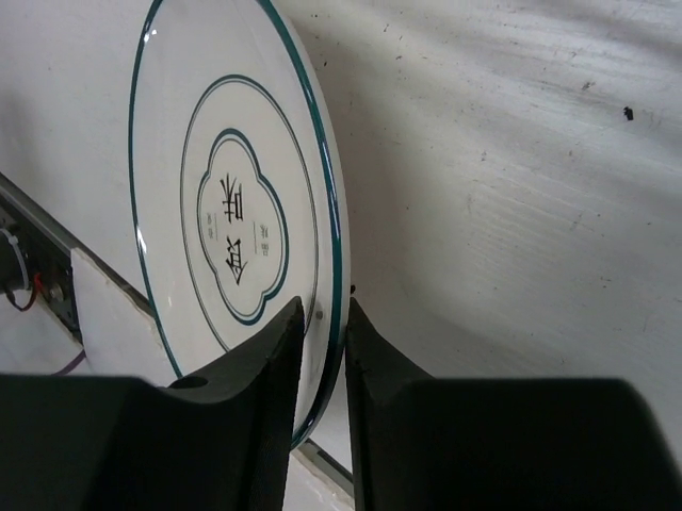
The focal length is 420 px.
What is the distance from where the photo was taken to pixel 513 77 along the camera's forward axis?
12.3 centimetres

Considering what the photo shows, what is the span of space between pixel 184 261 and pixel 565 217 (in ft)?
0.621

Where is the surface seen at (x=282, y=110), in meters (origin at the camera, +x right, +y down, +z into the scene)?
(-0.022, -0.058, 0.159)

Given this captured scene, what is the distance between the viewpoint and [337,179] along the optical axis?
0.127 m

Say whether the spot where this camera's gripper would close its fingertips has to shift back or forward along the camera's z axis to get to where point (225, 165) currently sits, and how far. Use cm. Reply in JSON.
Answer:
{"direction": "forward", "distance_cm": 4.2}

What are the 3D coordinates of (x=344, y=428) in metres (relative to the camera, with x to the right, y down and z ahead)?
(0.002, 0.085, 0.212)

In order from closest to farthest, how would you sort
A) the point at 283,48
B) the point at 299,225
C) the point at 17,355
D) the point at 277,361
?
the point at 277,361 < the point at 283,48 < the point at 299,225 < the point at 17,355

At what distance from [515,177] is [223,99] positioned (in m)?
0.125

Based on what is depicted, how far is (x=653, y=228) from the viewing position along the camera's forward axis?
11.2 cm

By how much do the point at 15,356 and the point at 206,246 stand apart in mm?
608

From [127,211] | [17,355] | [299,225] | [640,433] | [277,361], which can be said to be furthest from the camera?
[17,355]

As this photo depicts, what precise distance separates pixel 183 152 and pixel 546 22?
0.167 m

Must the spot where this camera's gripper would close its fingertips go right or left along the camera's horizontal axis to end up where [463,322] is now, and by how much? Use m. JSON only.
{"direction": "right", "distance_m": 0.051}

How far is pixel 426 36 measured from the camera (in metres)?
0.135

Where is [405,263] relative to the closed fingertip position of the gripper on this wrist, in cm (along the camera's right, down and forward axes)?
(3.1, -1.6, 1.4)

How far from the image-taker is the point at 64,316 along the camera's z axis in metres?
0.421

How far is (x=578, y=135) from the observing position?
0.117 meters

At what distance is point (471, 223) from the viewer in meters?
0.143

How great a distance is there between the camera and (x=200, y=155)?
20.1 cm

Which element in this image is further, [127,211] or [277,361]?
[127,211]

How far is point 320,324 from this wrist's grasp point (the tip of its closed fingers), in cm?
0.7

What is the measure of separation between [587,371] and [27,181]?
18.92 inches

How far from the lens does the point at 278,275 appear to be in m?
0.183

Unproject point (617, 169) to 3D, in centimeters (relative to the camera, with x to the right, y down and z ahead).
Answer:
(7.6, -2.5, 11.3)

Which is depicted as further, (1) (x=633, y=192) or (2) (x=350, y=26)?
(2) (x=350, y=26)

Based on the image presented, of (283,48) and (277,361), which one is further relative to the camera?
(283,48)

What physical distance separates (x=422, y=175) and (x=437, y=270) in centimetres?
3.6
